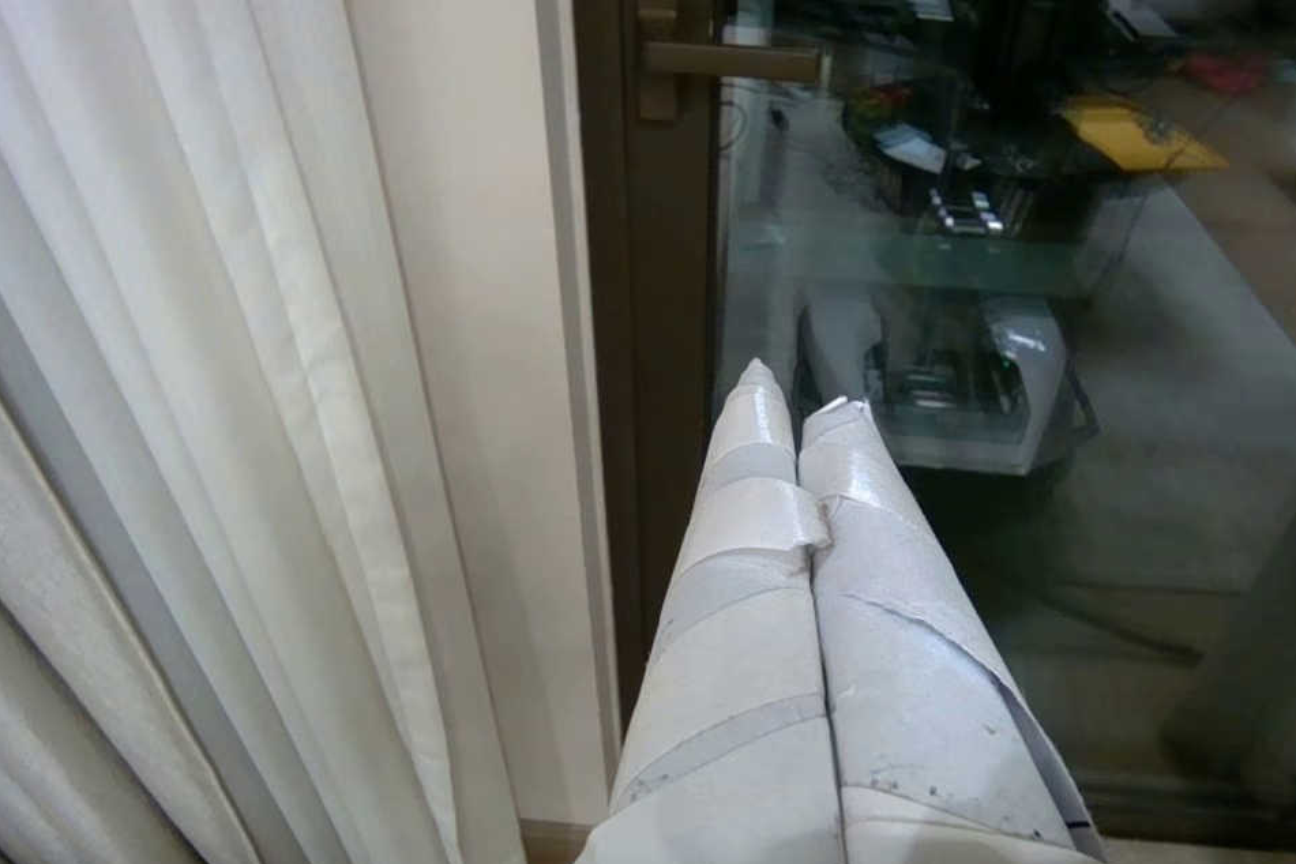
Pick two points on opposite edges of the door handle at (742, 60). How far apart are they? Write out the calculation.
Physical span ≈ 11.8 cm
Endpoints: (639, 60), (819, 60)
Span in the image = 819 − 639 = 180 px
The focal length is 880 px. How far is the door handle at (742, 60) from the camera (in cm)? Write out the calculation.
Depth = focal length × physical span / span in the image = 880 × 11.8 / 180 = 57.7 cm
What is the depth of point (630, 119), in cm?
64.7
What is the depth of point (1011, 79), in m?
0.631
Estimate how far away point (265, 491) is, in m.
0.583
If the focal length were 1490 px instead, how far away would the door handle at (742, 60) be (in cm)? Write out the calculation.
Depth = focal length × physical span / span in the image = 1490 × 11.8 / 180 = 97.7 cm
